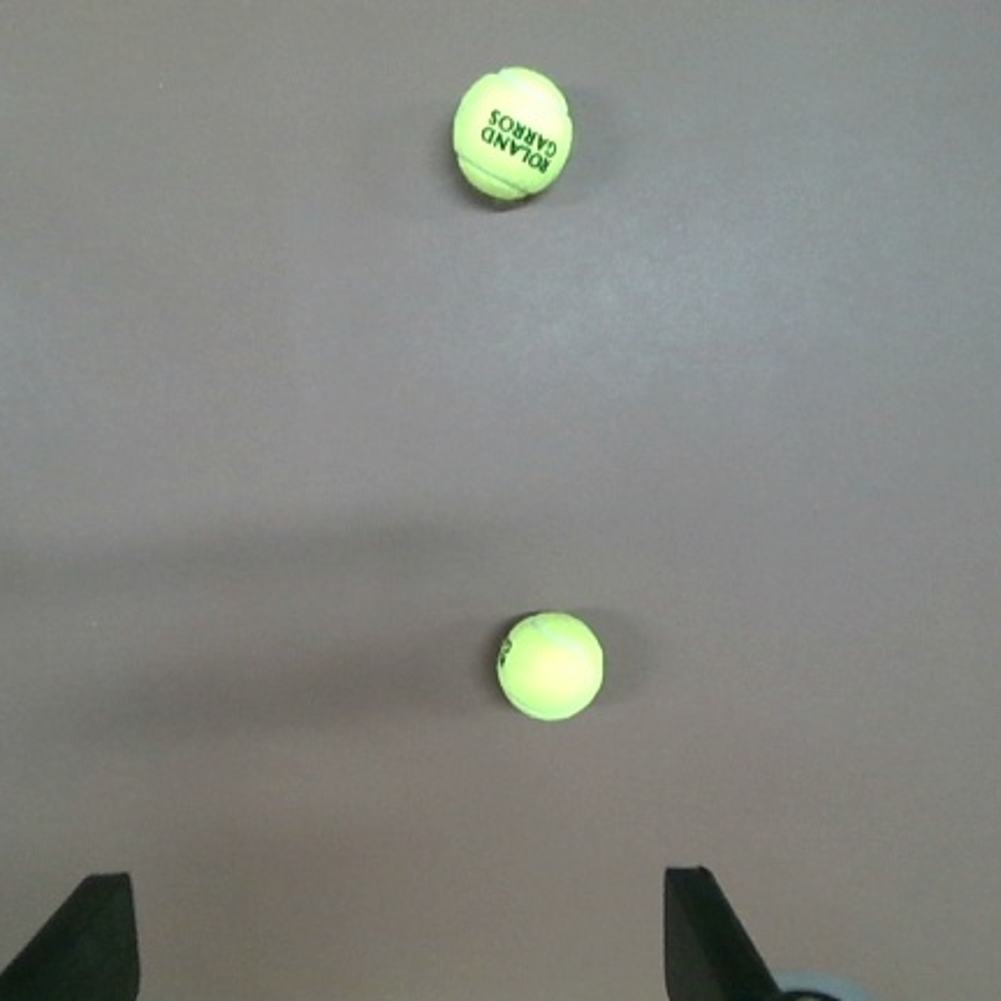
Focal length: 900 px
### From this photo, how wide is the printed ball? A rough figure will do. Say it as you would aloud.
Sixty-nine millimetres.

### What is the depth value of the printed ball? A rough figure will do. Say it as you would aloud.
Four hundred ninety-eight millimetres.

